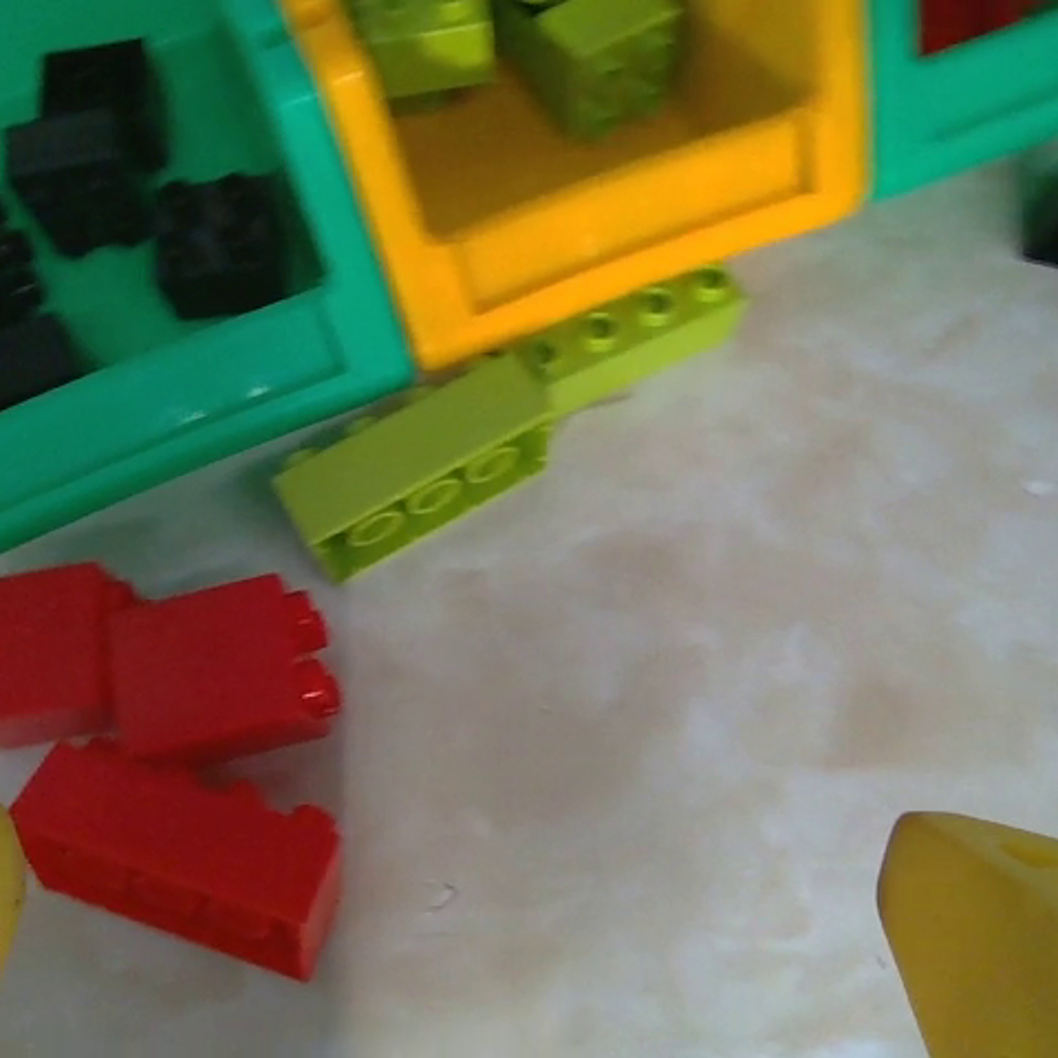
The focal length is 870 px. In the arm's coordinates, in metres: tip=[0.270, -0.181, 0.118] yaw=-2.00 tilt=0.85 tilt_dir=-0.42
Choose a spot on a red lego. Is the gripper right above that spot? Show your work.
Red lego: at (177, 854)
Spot straight below the gripper: (456, 876)
Offset right in the picture ≈ -0.053 m
Offset up in the picture ≈ 0.003 m
Picture right, in the arm's axes = (cos(yaw), sin(yaw)) = (cos(-2.00), sin(-2.00)) = (-0.416, -0.909)
Picture up, in the arm's axes = (-sin(yaw), cos(yaw)) = (0.909, -0.416)
Move = offset right × picture right + offset up × picture up = -0.053 × (-0.416, -0.909) + 0.003 × (0.909, -0.416) = (0.025, 0.047) m
Target = tip + move = (0.270, -0.181) + (0.025, 0.047) = (0.295, -0.134) m
Length of the move = √(0.025² + 0.047²) = 0.053 m
Lined up (within 0.02 m)? 0.053 ≥ 0.02, so no
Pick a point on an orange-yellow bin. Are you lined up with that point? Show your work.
Orange-yellow bin: at (510, 225)
Spot straight below the gripper: (456, 876)
Offset right in the picture ≈ 0.014 m
Offset up in the picture ≈ 0.136 m
Picture right, in the arm's axes = (cos(yaw), sin(yaw)) = (cos(-2.00), sin(-2.00)) = (-0.416, -0.909)
Picture up, in the arm's axes = (-sin(yaw), cos(yaw)) = (0.909, -0.416)
Move = offset right × picture right + offset up × picture up = 0.014 × (-0.416, -0.909) + 0.136 × (0.909, -0.416) = (0.118, -0.069) m
Target = tip + move = (0.270, -0.181) + (0.118, -0.069) = (0.388, -0.250) m
Length of the move = √(0.118² + (-0.069)²) = 0.137 m
Lined up (within 0.02 m)? 0.137 ≥ 0.02, so no
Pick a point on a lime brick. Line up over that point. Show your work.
Lime brick: at (466, 439)
Spot straight below the gripper: (456, 876)
Offset right in the picture ≈ 0.003 m
Offset up in the picture ≈ 0.092 m
Picture right, in the arm's axes = (cos(yaw), sin(yaw)) = (cos(-2.00), sin(-2.00)) = (-0.416, -0.909)
Picture up, in the arm's axes = (-sin(yaw), cos(yaw)) = (0.909, -0.416)
Move = offset right × picture right + offset up × picture up = 0.003 × (-0.416, -0.909) + 0.092 × (0.909, -0.416) = (0.082, -0.041) m
Target = tip + move = (0.270, -0.181) + (0.082, -0.041) = (0.352, -0.222) m
Length of the move = √(0.082² + (-0.041)²) = 0.092 m
Already lined up (within 0.02 m)? 0.092 ≥ 0.02, so no
